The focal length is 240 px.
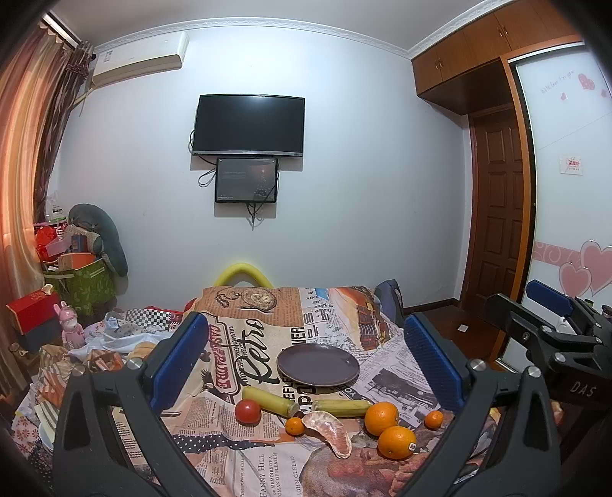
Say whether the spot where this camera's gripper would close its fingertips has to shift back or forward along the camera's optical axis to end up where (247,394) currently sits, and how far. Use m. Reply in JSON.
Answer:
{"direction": "forward", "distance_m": 0.240}

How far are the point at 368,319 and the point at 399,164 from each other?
4.676ft

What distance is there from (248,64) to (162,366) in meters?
1.862

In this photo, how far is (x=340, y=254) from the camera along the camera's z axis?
5.564ft

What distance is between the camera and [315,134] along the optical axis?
4.938 feet

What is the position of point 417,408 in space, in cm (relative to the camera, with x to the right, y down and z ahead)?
(22.0, 32.2, 34.7)

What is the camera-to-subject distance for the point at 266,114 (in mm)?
1336

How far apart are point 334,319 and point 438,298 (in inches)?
72.60

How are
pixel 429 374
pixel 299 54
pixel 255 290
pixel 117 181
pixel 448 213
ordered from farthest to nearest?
pixel 448 213
pixel 299 54
pixel 117 181
pixel 255 290
pixel 429 374

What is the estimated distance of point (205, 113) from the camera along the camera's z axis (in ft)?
4.049

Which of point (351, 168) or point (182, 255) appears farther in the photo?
point (351, 168)

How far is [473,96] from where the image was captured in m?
1.313

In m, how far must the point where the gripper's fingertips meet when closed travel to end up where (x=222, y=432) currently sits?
0.326

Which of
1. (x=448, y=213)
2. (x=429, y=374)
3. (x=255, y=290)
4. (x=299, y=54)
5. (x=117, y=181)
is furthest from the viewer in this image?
(x=448, y=213)

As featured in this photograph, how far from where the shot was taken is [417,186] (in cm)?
177.2

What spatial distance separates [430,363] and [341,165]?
5.371 feet

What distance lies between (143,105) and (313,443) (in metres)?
1.983

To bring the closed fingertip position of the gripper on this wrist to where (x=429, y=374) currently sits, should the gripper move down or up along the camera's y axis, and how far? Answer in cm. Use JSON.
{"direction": "down", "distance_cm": 2.4}

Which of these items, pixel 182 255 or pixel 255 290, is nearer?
pixel 255 290

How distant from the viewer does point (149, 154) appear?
4.086 ft

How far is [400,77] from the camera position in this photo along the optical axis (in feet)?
5.139

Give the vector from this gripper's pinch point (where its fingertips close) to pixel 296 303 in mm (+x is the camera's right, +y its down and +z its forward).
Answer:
(-36, 171, 702)

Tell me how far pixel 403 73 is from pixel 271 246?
1.917 m

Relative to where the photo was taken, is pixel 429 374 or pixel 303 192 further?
pixel 303 192

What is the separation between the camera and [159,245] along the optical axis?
1369 millimetres

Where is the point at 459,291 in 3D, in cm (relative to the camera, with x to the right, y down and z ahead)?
(159.5, 47.3, 204.3)

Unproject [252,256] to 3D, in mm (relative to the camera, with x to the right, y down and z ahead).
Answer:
(-364, 66, 1546)
